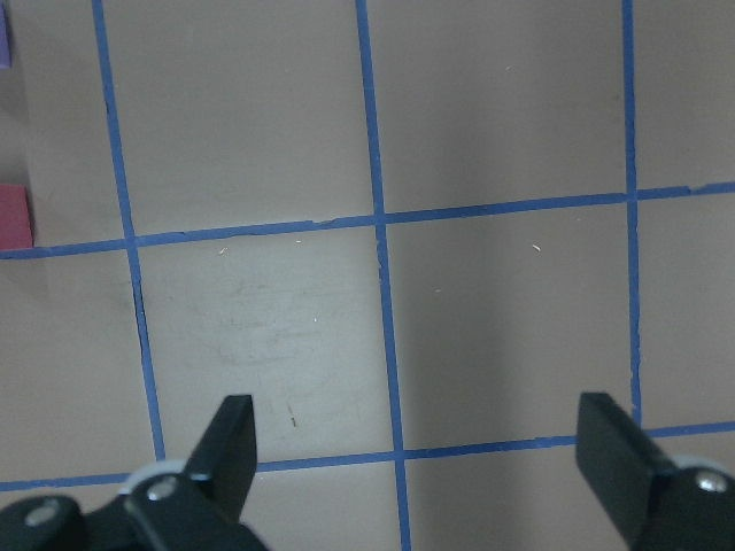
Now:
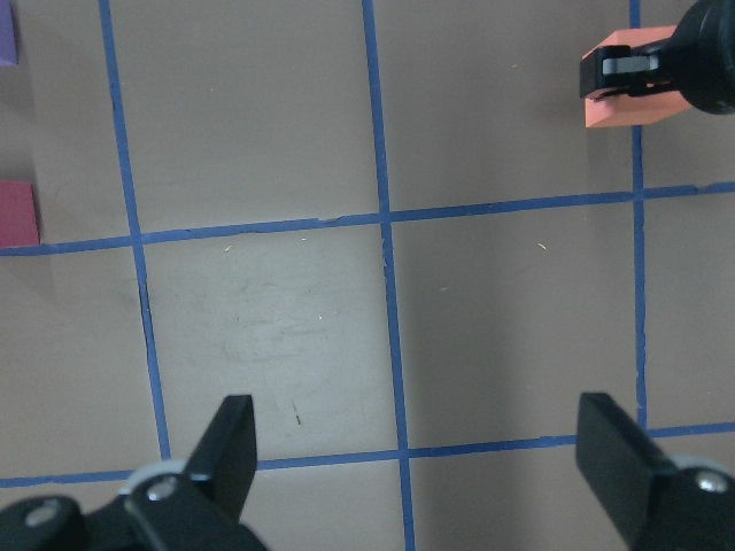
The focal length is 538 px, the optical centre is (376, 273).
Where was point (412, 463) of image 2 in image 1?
[408, 464]
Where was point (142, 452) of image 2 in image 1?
[137, 455]
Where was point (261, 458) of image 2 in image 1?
[259, 459]
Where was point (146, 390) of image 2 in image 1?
[141, 393]
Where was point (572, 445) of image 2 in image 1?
[571, 446]
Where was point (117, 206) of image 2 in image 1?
[111, 208]
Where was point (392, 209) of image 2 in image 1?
[386, 211]
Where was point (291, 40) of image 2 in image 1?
[284, 43]
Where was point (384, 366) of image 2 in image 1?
[379, 368]
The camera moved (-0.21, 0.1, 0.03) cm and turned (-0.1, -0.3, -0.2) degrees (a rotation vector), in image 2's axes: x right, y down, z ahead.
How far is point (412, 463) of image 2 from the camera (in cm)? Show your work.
Match in image 1: (408, 464)
Lens distortion: small
Without the rotation = (408, 464) rotated by (0.1, 0.3, 0.2) degrees = (410, 463)
Parallax in x = 410 - 412 = -2 px, too small to triangulate
Depth ≈ 54.5 cm
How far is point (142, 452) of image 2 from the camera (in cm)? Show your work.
Match in image 1: (137, 455)
Lens distortion: small
Without the rotation = (137, 455) rotated by (0.1, 0.3, 0.2) degrees = (140, 453)
Parallax in x = 140 - 142 = -2 px, too small to triangulate
Depth ≈ 54.5 cm
